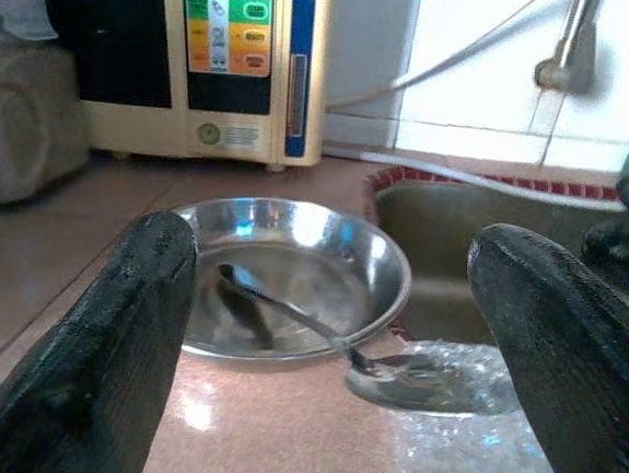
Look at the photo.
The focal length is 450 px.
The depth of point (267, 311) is 25 centimeters.
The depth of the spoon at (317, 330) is 24 centimeters.
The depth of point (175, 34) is 35 centimeters.
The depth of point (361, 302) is 27 centimeters.
